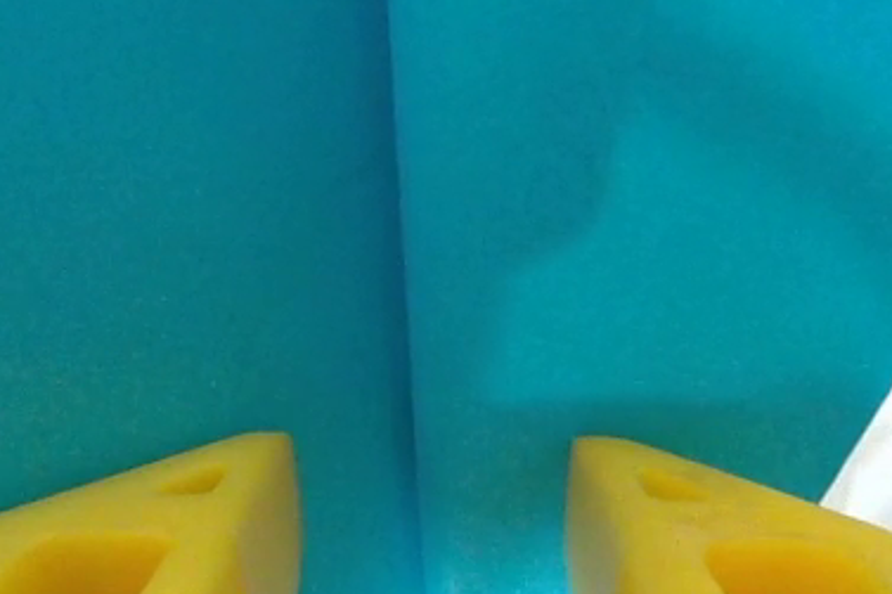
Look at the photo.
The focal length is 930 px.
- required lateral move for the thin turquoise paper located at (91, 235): Left.
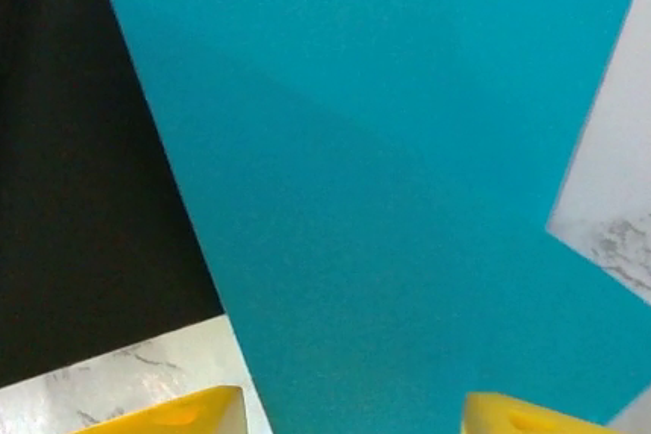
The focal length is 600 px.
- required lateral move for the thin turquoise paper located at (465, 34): Right.
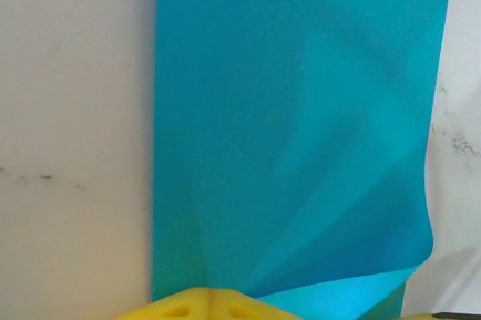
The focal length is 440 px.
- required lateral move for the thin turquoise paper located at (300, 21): Right.
